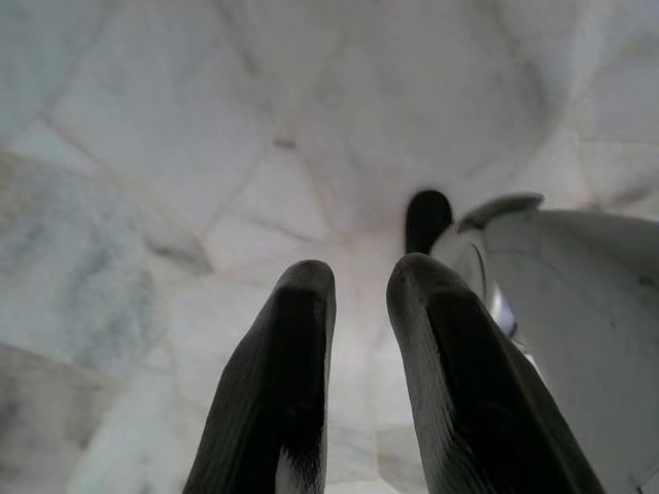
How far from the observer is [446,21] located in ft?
1.978

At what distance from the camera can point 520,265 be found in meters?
0.214

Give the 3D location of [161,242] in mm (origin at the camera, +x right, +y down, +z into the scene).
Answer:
(-278, -6, 680)

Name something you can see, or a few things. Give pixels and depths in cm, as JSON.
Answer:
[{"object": "pale floor", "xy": [154, 125], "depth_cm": 65.6}]

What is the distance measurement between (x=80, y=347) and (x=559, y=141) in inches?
33.10

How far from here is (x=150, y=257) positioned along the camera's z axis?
26.96 inches

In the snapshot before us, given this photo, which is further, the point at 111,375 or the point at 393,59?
the point at 111,375

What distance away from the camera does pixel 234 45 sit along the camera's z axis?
2.059 ft

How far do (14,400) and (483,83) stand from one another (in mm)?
978

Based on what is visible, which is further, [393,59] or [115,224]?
[115,224]

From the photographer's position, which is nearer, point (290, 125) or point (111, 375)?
point (290, 125)

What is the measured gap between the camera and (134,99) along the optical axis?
654 mm

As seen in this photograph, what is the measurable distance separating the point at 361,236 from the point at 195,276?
0.278 meters

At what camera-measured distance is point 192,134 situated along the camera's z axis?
2.137 ft

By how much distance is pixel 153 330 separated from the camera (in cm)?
70.0

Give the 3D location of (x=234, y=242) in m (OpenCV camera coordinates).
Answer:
(-0.156, -0.006, 0.669)

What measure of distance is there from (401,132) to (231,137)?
0.259m

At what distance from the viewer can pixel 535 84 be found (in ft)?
1.967
